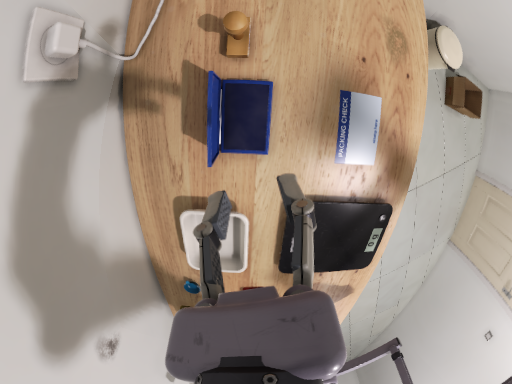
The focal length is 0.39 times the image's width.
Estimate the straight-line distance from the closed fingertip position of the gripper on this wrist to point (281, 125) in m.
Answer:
0.194

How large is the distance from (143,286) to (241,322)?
430 mm

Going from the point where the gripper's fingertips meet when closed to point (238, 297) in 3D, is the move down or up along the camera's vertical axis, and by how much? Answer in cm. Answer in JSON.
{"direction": "down", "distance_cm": 2.7}

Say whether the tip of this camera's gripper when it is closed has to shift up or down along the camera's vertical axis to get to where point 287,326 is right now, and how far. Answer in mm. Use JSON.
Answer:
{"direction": "down", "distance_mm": 28}

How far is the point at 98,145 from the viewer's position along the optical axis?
224mm

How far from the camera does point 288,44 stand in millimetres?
234

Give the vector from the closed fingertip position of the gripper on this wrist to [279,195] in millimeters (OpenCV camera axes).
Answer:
(41, -2, 204)

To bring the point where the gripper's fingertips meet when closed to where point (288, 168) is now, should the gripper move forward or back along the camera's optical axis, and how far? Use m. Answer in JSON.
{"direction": "forward", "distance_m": 0.184}

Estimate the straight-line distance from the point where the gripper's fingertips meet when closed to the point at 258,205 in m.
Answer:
0.212

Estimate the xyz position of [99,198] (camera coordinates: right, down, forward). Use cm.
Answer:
(-23.5, 1.0, 23.6)

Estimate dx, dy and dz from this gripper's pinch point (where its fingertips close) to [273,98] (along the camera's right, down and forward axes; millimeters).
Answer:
(27, -144, 140)

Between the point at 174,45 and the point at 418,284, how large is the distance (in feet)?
9.912

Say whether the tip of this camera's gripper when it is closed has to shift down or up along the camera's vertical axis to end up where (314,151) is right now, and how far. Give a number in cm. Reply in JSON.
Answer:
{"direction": "up", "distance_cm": 7.2}

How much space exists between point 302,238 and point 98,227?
11.78 inches

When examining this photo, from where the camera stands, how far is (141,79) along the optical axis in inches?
9.74

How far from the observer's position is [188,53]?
23.6 centimetres

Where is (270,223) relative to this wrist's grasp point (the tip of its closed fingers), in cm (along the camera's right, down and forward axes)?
(2.8, 4.9, 22.6)

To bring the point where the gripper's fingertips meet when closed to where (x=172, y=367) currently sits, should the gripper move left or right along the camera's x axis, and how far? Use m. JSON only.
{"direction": "left", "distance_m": 0.023}

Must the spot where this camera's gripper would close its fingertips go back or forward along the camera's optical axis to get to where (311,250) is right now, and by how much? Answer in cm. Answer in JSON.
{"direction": "back", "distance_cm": 4.9}

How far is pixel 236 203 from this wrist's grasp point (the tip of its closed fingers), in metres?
0.212
